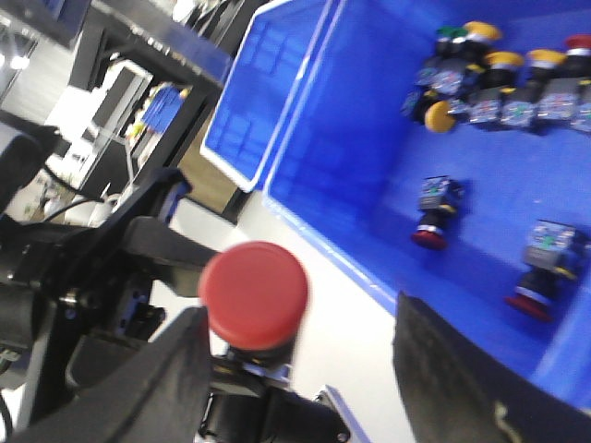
Operator: Measured only along the gripper's pointing direction, how far away from the fingertips is the dark red button at column 253, row 285?
Robot: Around 3.9 cm.
Operator: What's the distance from my viewpoint to the small red-capped button at column 426, row 239?
Robot: Around 48.8 cm.
Operator: Is the small red-capped button at column 426, row 239 on the gripper's right or left side?
Robot: Right.
Operator: Is the dark red button at column 253, row 285 on the left or right of the gripper as seen in the photo?
Robot: Left.
